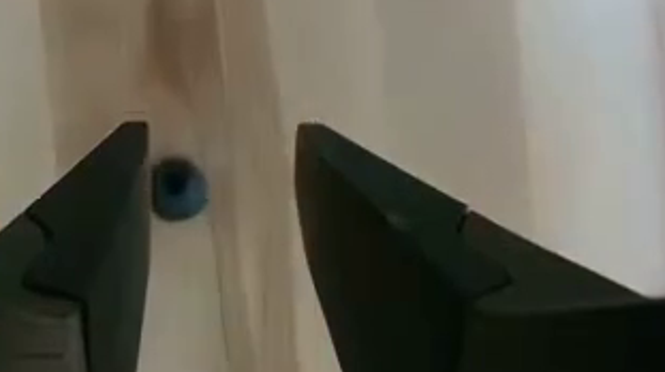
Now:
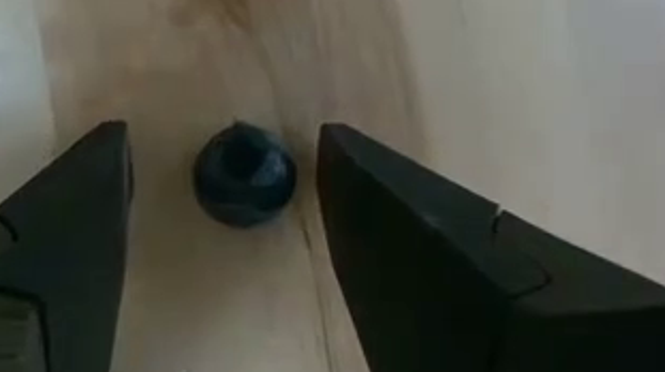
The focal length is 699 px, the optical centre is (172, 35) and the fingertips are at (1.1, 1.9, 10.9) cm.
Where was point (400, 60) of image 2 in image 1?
[276, 119]
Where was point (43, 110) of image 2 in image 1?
[49, 142]
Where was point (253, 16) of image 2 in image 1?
[187, 86]
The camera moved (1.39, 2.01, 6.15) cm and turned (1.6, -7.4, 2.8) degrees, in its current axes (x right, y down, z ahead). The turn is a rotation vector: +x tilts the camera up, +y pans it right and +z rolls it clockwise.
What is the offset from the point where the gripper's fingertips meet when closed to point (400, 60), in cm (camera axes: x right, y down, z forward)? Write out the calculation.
Match in image 1: (276, 119)
Lens distortion: small
Corrected for the turn = (276, 119) rotated by (-1.6, 7.4, -2.8) degrees = (376, 134)
Shift in y = 134 - 60 = 74 px
Pixels from centre = 134 - 35 = 99 px
Depth = (focal length * move down - pixels from centre * move ahead) / shift = (699 * 2.01 - 99 * 6.15) / 74 = (1404.99 - 608.85) / 74 = 796.14 / 74 = 10.8 cm
Right of the camera = (x - centre x) * depth / focal length = (400 - 172) * 10.8 / 699 = 3.5 cm
Down from the camera = (y - centre y) * depth / focal length = (60 - 35) * 10.8 / 699 = 0.4 cm
Offset = (right, down, depth) - fingertips = (3.5, 0.4, 10.8) - (1.1, 1.9, 10.9) = (2.4, -1.5, -0.1) cm
Between the fingers? maybe
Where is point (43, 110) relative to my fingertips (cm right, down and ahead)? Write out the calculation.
Match in image 1: (49, 142)
Lens distortion: small
Corrected for the turn = (49, 142) rotated by (-1.6, 7.4, -2.8) degrees = (146, 164)
Shift in x = 146 - 43 = 103 px
Pixels from centre = 146 - 172 = -26 px
Depth = (focal length * move right - pixels from centre * move ahead) / shift = (699 * 1.39 - (-26) * 6.15) / 103 = (971.61 - (-159.9)) / 103 = 1131.51 / 103 = 11.0 cm
Right of the camera = (x - centre x) * depth / focal length = (43 - 172) * 11.0 / 699 = -2.0 cm
Down from the camera = (y - centre y) * depth / focal length = (110 - 35) * 11.0 / 699 = 1.2 cm
Offset = (right, down, depth) - fingertips = (-2.0, 1.2, 11.0) - (1.1, 1.9, 10.9) = (-3.1, -0.7, 0.1) cm
Between the fingers? maybe
